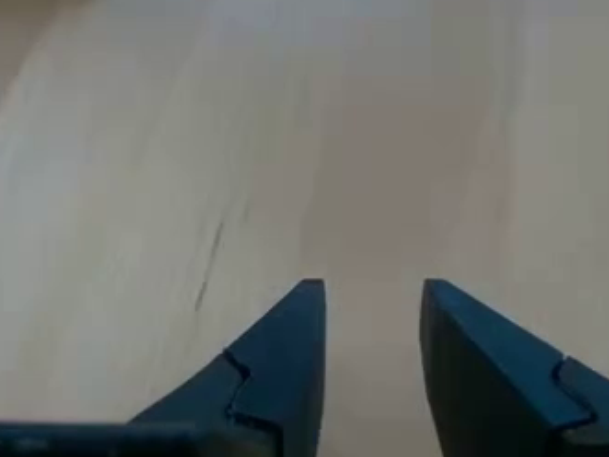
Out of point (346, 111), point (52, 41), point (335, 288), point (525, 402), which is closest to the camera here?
point (525, 402)

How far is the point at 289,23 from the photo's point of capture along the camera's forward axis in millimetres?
172

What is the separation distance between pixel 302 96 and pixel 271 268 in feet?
0.164

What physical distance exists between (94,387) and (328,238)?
0.061m

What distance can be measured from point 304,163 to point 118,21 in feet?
0.256

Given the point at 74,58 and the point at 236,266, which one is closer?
the point at 236,266

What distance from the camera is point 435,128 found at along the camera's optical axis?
151 mm

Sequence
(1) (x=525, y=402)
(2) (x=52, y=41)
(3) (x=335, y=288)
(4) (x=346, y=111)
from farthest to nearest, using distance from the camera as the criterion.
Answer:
(2) (x=52, y=41), (4) (x=346, y=111), (3) (x=335, y=288), (1) (x=525, y=402)

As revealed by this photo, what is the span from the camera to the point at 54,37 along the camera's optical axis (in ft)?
0.585

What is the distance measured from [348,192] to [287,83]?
0.038 meters

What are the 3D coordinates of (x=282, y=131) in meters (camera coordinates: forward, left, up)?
(0.155, 0.006, 0.025)

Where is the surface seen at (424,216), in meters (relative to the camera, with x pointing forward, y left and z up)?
(0.141, -0.028, 0.003)

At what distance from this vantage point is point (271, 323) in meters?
0.086

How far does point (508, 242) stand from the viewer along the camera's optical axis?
13.6 cm

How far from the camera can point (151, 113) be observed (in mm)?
162

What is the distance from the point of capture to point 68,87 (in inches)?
6.64

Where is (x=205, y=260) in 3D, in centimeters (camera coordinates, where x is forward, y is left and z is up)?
(14.1, 2.3, -0.7)

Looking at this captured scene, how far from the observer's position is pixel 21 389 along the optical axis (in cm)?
13.1

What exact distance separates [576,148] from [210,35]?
0.105m

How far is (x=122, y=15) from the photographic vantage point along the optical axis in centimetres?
18.0

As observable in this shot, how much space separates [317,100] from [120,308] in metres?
0.073

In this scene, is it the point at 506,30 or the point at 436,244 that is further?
the point at 506,30

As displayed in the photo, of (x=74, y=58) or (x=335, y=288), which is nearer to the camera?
(x=335, y=288)
